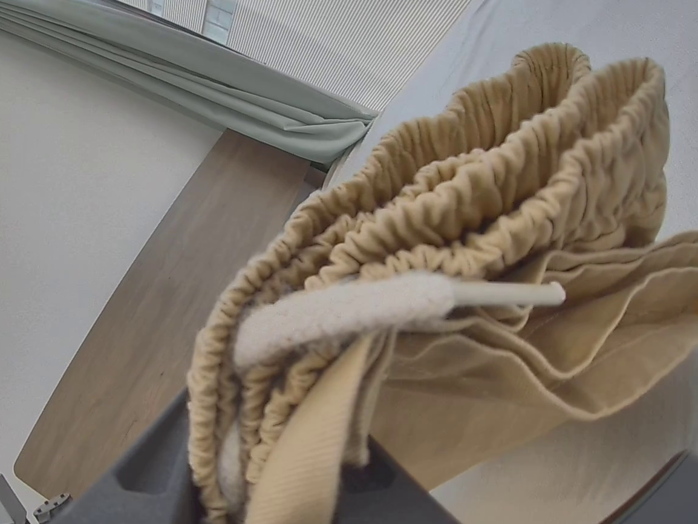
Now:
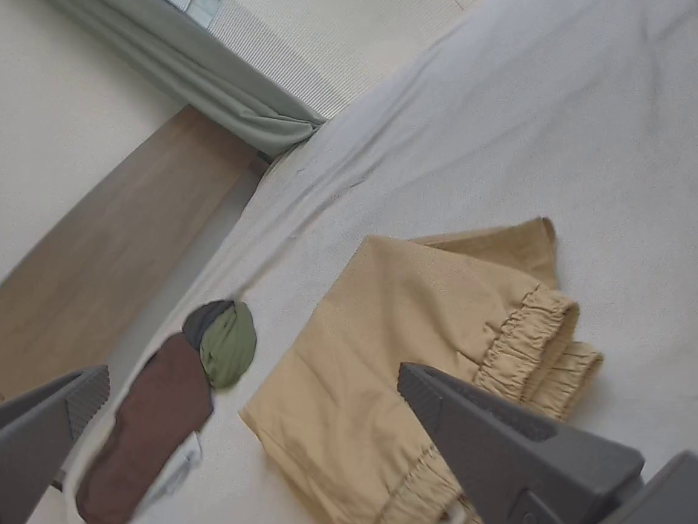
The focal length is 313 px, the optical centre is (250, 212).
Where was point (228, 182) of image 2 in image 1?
[287, 201]
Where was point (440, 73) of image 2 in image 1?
[507, 37]
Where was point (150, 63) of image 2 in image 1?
[178, 96]
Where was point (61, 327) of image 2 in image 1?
[142, 390]
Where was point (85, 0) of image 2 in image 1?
[97, 49]
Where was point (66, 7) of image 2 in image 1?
[80, 60]
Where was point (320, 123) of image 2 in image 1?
[372, 118]
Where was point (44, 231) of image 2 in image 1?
[108, 294]
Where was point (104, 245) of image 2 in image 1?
[172, 297]
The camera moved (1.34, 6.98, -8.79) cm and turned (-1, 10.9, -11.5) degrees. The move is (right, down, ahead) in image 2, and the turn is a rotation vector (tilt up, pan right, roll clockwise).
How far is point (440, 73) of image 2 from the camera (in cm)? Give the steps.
Match in image 1: (507, 37)
Lens distortion: too large to triangulate
Estimated depth ≈ 56.3 cm
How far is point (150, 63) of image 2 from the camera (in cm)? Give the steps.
Match in image 1: (178, 96)
Lens distortion: too large to triangulate
Estimated depth ≈ 122.2 cm
